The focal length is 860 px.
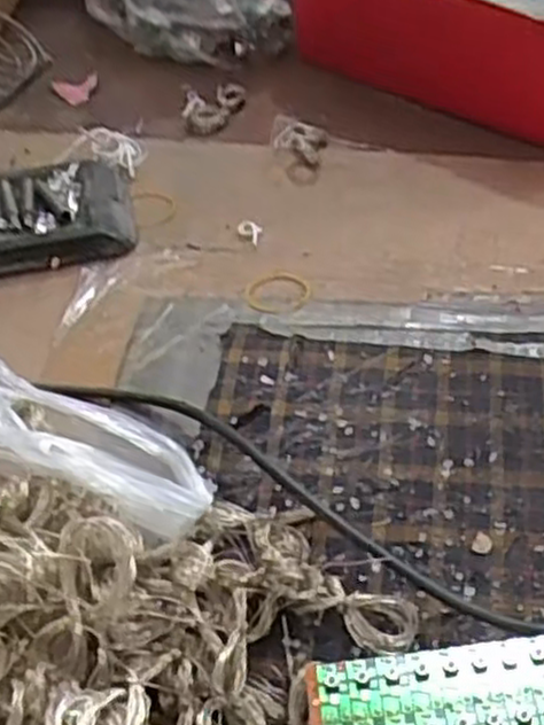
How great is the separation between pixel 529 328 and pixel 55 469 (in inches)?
8.91

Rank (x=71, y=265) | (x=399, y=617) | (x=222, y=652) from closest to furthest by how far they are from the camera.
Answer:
(x=222, y=652) → (x=399, y=617) → (x=71, y=265)

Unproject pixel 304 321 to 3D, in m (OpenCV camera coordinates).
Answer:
(0.017, -0.018, 0.419)

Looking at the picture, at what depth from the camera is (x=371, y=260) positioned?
45.0cm

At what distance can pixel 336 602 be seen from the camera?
303mm

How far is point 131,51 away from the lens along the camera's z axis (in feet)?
1.973

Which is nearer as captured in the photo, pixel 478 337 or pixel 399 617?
pixel 399 617

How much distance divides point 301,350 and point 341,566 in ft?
0.386

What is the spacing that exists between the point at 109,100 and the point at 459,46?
0.674ft

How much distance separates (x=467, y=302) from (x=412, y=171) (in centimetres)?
10.4

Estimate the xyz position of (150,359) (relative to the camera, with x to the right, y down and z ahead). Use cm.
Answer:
(-5.3, 0.1, 41.0)

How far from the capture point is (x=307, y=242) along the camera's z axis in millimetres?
458

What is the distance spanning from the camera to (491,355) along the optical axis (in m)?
0.395

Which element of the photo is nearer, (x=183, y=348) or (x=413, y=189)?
(x=183, y=348)

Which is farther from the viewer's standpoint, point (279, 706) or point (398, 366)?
point (398, 366)

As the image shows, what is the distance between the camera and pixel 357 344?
0.407 m

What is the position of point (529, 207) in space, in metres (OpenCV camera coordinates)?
(0.137, -0.081, 0.466)

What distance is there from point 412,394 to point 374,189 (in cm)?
14.2

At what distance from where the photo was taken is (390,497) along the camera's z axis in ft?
1.134

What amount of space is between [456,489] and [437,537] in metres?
0.025

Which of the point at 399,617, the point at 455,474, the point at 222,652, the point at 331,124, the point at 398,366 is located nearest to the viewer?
the point at 222,652

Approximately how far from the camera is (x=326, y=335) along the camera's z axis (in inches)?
16.25

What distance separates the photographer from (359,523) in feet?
1.115
